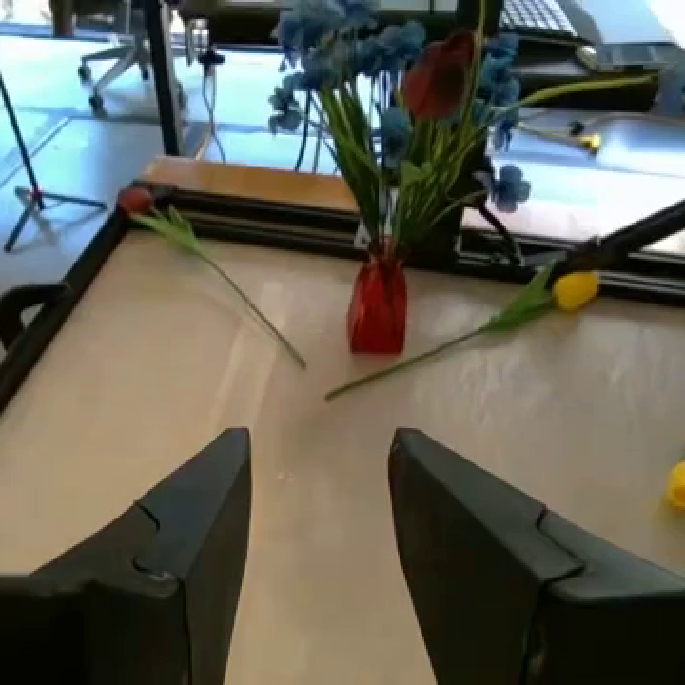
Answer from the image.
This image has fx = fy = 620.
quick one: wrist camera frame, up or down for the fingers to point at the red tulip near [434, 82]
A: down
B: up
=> B
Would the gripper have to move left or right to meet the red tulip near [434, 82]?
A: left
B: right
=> B
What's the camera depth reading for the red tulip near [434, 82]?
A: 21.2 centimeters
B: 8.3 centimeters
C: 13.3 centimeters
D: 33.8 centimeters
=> D
